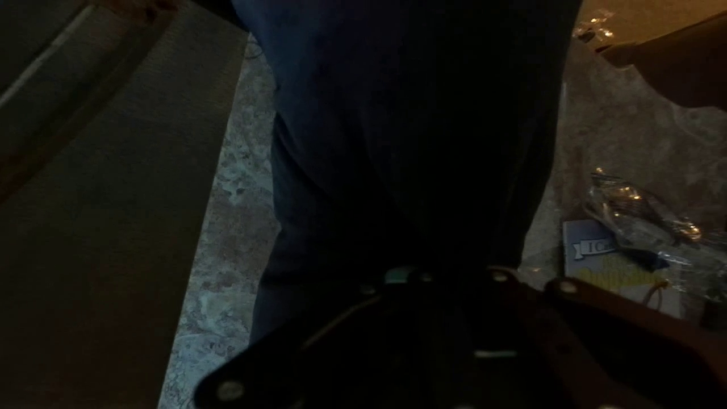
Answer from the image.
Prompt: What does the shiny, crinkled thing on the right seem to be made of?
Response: Clear plastic

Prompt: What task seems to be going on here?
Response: Unclear; the scene is too dark

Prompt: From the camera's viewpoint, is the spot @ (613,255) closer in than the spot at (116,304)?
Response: yes

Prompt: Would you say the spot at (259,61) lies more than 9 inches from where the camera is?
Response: yes

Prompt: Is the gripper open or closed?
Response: It's too dark to tell whether the gripper is open or closed.

